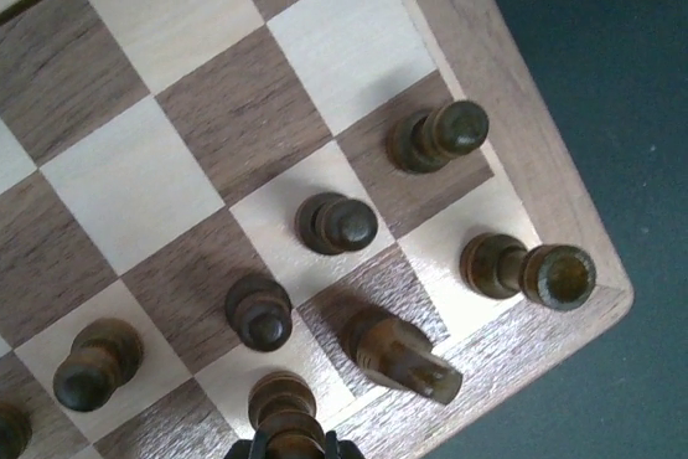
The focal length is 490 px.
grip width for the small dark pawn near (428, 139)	1 cm
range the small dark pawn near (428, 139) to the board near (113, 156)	7 cm
